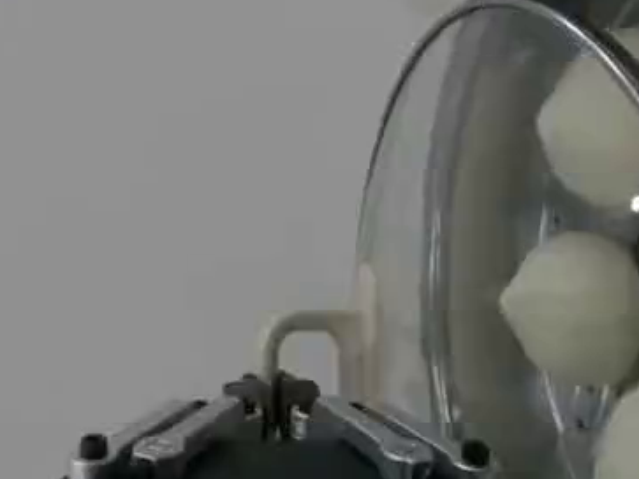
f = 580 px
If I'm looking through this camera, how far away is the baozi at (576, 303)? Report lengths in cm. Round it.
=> 27 cm from the camera.
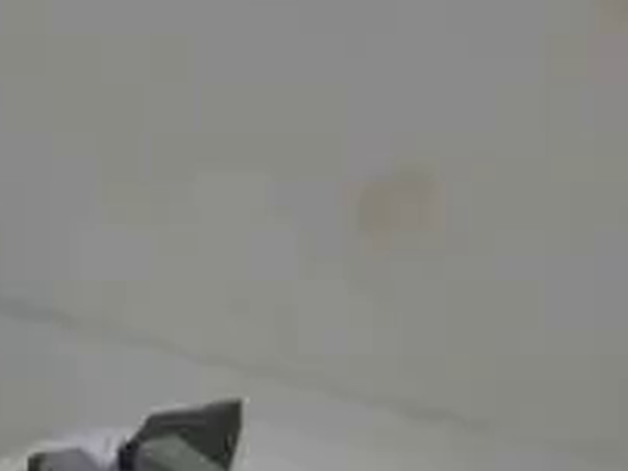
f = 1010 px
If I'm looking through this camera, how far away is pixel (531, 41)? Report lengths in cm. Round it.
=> 65 cm from the camera.
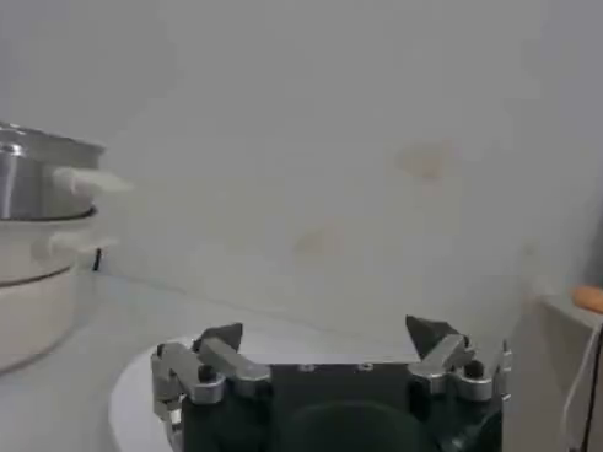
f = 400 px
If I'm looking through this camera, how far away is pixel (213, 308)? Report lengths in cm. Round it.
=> 66 cm from the camera.
